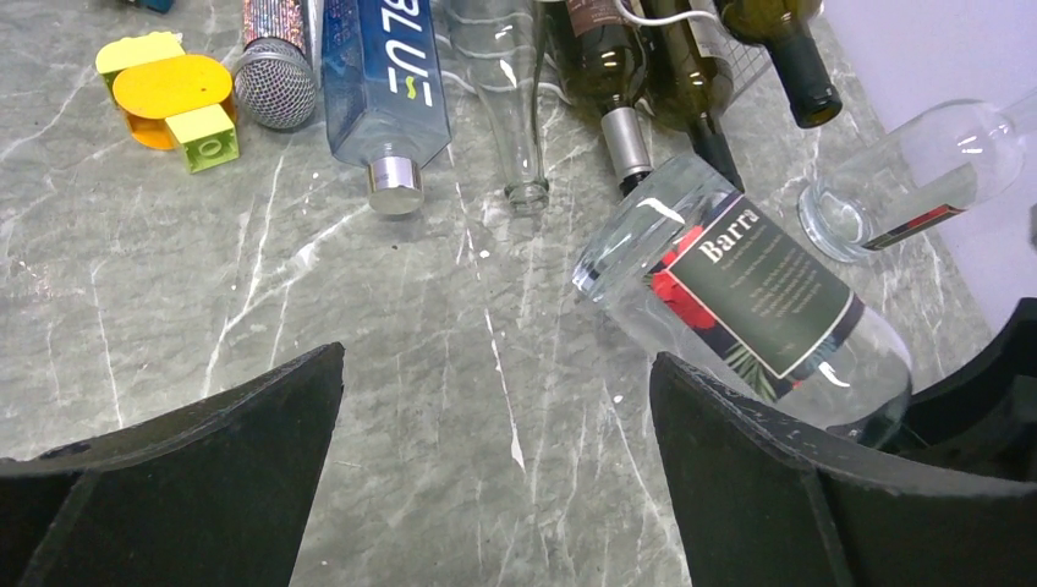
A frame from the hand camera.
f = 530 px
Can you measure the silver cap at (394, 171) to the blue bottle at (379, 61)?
6.7 centimetres

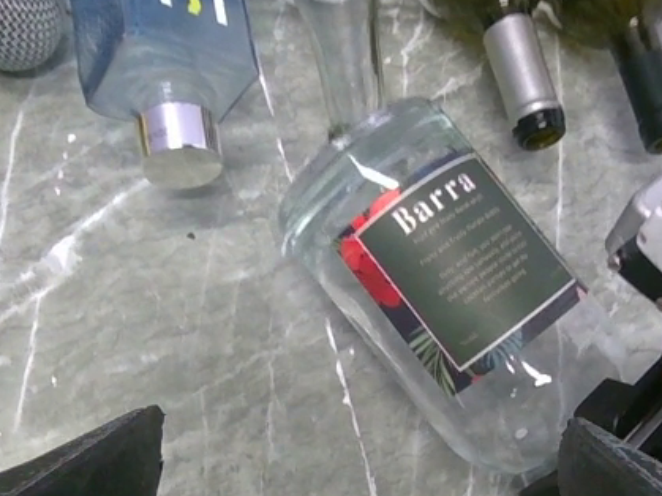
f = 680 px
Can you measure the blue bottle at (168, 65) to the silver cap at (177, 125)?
2.4 centimetres

